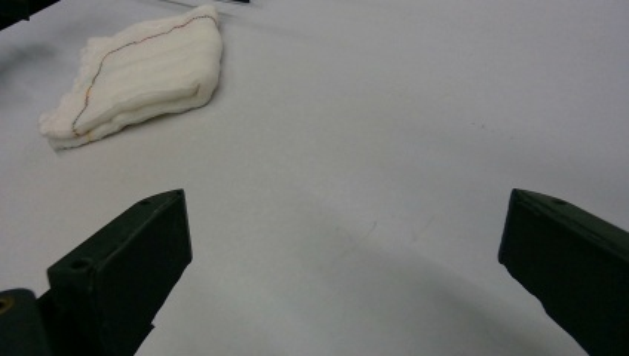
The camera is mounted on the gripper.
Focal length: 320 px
depth of the spot at pixel <604, 63>
Use a full sentence.
=> From the look of it, the spot at pixel <604, 63> is 0.174 meters from the camera.
Distance from camera to the spot at pixel <301, 76>: does it exceed 0.14 meters?
=> Yep.
Depth ordering question: the spot at pixel <217, 322> in front of the spot at pixel <491, 318> relative to the camera?
=> Nope.
Find the distance between the spot at pixel <119, 110> and the camera. Use a full sentence.
=> Along the camera's viewing axis, the spot at pixel <119, 110> is 0.227 meters out.
